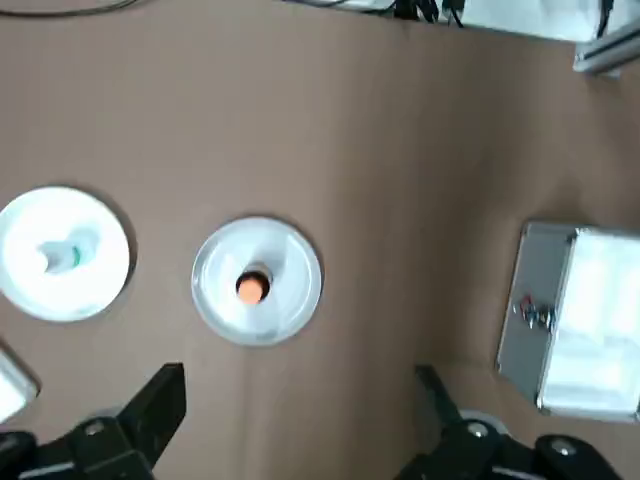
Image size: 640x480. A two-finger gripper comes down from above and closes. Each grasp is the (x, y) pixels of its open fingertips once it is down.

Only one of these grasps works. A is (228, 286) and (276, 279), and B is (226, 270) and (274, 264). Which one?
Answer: A

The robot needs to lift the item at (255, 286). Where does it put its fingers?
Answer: [[236, 261], [271, 308]]

